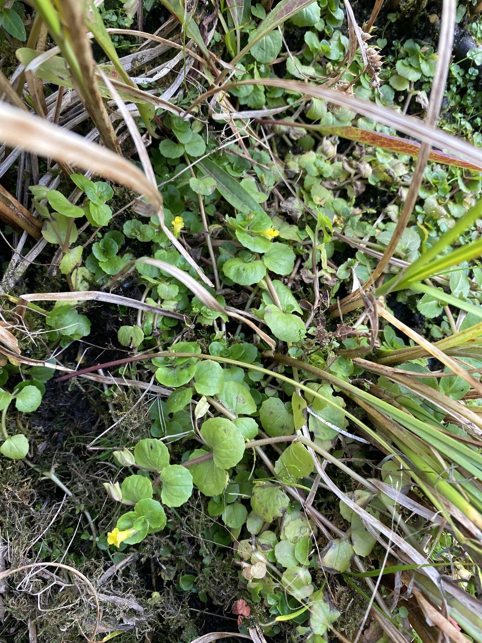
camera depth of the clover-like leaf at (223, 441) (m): 0.231
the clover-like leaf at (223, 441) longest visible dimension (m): 0.027
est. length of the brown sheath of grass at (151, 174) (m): 0.093
